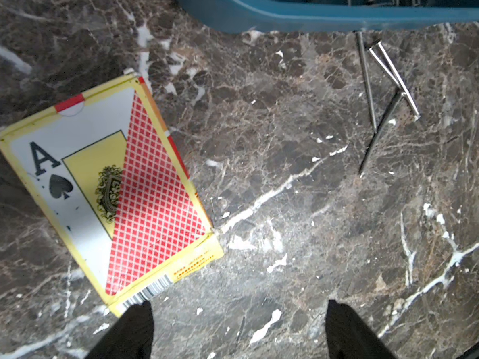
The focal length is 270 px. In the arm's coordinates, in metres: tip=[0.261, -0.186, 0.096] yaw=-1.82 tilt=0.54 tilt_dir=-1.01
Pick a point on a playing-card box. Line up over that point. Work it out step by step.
Playing-card box: pixel (92, 156)
Spot straight below the gripper: (198, 249)
Gap right in the picture ~ -0.050 m
Gap up in the picture ~ 0.050 m
Picture right, in the arm's axes = (cos(yaw), sin(yaw)) = (cos(-1.82), sin(-1.82)) = (-0.247, -0.969)
Picture up, in the arm's axes = (-sin(yaw), cos(yaw)) = (0.969, -0.247)
Move = gap right * picture right + gap up * picture up = -0.050 * (-0.247, -0.969) + 0.050 * (0.969, -0.247) = (0.061, 0.036) m
Goal = tip + move = (0.261, -0.186) + (0.061, 0.036) = (0.322, -0.150) m
Distance to move = sqrt(0.061**2 + 0.036**2) = 0.071 m
Lined up already (within 0.02 m)? 0.071 >= 0.02, so no
